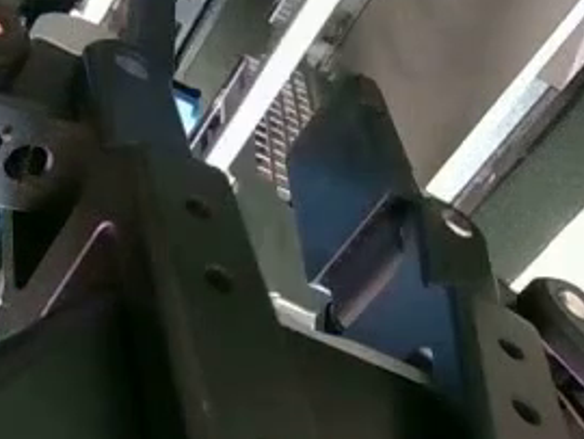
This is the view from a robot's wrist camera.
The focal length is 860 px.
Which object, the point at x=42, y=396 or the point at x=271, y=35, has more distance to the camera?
The point at x=271, y=35.

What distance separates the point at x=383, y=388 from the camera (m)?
0.093 m.

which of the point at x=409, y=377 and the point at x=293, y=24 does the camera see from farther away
The point at x=293, y=24.

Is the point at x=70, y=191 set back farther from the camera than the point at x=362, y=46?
No.

